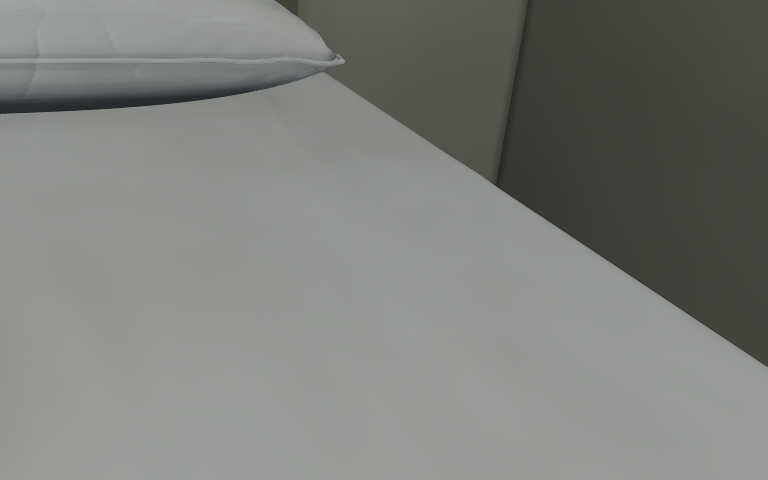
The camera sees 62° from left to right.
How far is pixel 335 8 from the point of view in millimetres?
1212

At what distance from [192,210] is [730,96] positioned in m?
0.88

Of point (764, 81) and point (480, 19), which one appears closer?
point (764, 81)

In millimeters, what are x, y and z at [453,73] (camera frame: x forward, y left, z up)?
(1384, -149, 358)

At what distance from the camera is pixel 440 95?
139.4cm

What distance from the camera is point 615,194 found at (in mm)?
1224

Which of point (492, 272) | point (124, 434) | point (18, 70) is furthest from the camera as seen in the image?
point (18, 70)

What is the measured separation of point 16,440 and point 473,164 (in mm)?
1337

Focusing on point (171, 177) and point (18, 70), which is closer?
point (171, 177)

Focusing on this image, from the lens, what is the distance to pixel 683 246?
109.8cm

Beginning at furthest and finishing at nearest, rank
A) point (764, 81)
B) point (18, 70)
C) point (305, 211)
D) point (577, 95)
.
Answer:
point (577, 95) > point (764, 81) > point (18, 70) > point (305, 211)

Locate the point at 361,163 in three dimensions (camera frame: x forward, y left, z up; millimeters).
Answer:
(568, 20, 67)

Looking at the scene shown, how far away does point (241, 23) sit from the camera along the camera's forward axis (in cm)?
60.1

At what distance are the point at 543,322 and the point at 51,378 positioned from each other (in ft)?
0.82

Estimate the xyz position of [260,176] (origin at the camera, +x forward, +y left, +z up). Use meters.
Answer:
(0.521, 0.100, 0.051)

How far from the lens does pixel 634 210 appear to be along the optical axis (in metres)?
1.19

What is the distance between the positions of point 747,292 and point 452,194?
0.71 m

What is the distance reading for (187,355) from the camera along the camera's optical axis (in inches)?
12.19

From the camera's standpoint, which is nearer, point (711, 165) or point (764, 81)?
point (764, 81)

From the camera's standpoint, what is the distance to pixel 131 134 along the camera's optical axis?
58.3 centimetres

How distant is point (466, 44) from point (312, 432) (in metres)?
1.22

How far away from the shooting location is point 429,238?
44.6 centimetres

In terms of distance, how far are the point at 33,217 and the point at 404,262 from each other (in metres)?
0.24
